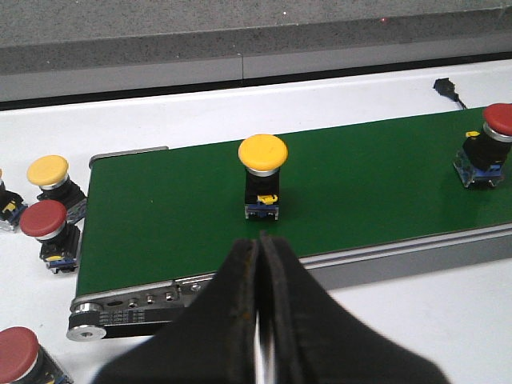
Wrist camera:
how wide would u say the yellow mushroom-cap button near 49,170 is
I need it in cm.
3.7 cm
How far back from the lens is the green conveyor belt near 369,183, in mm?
376 mm
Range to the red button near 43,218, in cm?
34.6 cm
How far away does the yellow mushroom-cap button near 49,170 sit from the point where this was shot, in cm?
38.3 cm
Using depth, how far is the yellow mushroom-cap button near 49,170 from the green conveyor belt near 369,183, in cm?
30.9 cm
